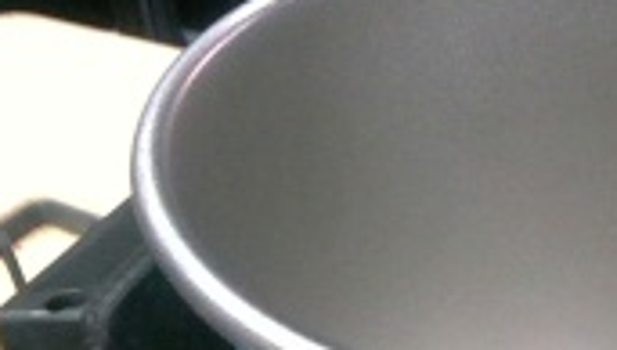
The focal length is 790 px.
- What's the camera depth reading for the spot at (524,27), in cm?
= 10.9
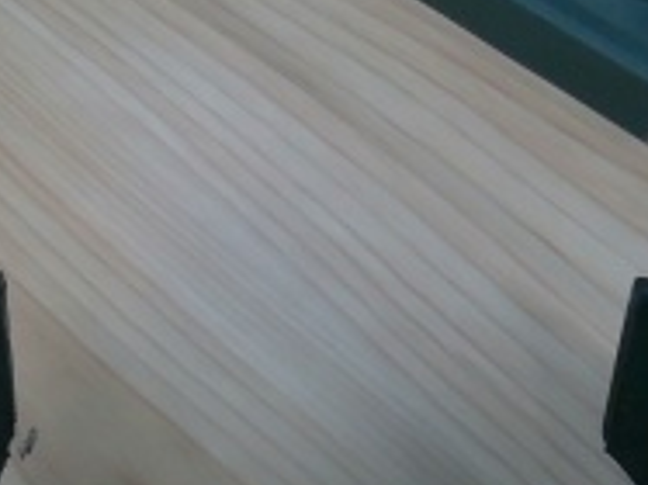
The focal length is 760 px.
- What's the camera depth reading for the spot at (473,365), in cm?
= 13.3
